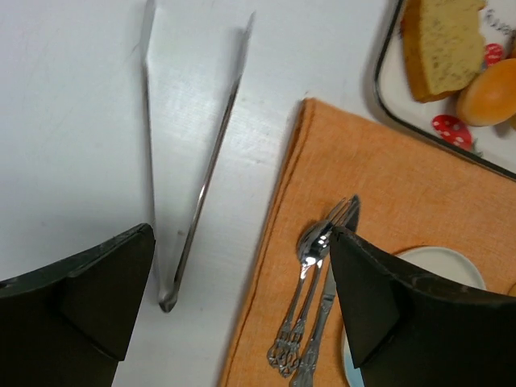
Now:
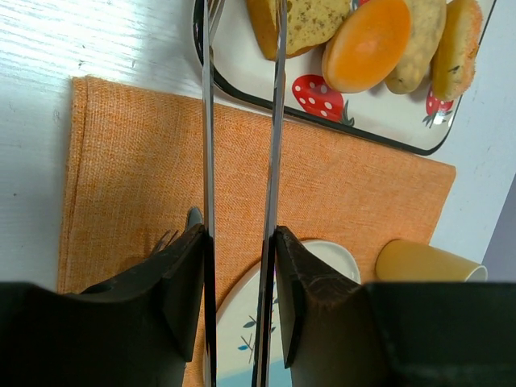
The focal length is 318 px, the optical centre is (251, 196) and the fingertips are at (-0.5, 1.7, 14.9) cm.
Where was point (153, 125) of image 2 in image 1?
[345, 128]
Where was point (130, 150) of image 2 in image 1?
[330, 140]
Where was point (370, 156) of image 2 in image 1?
[498, 186]
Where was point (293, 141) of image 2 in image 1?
[432, 158]
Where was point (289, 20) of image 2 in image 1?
[435, 74]
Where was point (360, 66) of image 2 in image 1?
[488, 108]
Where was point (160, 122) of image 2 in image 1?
[348, 127]
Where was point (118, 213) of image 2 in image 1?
[313, 182]
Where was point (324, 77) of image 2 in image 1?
[458, 116]
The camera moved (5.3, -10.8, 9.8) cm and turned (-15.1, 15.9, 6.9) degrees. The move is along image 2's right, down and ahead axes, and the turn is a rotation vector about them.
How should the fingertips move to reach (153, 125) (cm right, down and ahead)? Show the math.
Match in image 1: (345, 128)
Lens distortion: small
With the camera's turn undone = (345, 128) rotated by (15.1, -15.9, -6.9) degrees = (244, 31)
Disparity in y = 31 − 125 = -94 px
Pixels from centre = 31 − 196 = -165 px
Depth = (focal length × move down − pixels from centre × move ahead) / disparity = (318 × (-10.8) − (-165) × 9.8) / (-94) = (-3434.4 − (-1617)) / (-94) = -1817.4 / (-94) = 19.3 cm
Right of the camera = (x − centre x) × depth / focal length = (153 − 251) × 19.3 / 318 = -5.9 cm
Down from the camera = (y − centre y) × depth / focal length = (125 − 196) × 19.3 / 318 = -4.3 cm
From the fingertips = (right, down, depth) − fingertips = (-5.9, -4.3, 19.3) − (-0.5, 1.7, 14.9) = (-5.4, -6.0, 4.4) cm
Would closing now pinch that exact spot? no
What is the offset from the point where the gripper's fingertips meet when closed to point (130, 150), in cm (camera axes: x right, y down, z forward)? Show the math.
Match in image 1: (330, 140)
Lens distortion: small
With the camera's turn undone = (330, 140) rotated by (15.1, -15.9, -6.9) degrees = (230, 45)
Disparity in y = 45 − 150 = -105 px
Pixels from centre = 45 − 196 = -151 px
Depth = (focal length × move down − pixels from centre × move ahead) / disparity = (318 × (-10.8) − (-151) × 9.8) / (-105) = (-3434.4 − (-1479.8)) / (-105) = -1954.6 / (-105) = 18.6 cm
Right of the camera = (x − centre x) × depth / focal length = (130 − 251) × 18.6 / 318 = -7.1 cm
Down from the camera = (y − centre y) × depth / focal length = (150 − 196) × 18.6 / 318 = -2.7 cm
From the fingertips = (right, down, depth) − fingertips = (-7.1, -2.7, 18.6) − (-0.5, 1.7, 14.9) = (-6.6, -4.4, 3.7) cm
Would closing now pinch that exact spot? no
